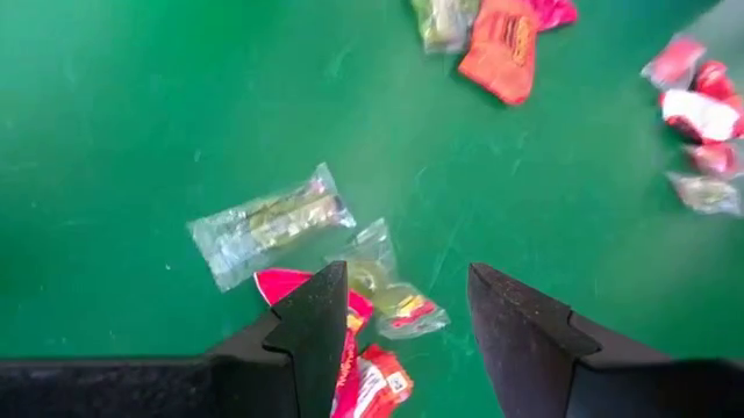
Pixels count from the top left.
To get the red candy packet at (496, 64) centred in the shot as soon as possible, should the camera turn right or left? right
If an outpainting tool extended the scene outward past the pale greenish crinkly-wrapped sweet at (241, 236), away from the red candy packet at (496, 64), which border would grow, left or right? left
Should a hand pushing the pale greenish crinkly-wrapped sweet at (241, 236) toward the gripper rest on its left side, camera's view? yes
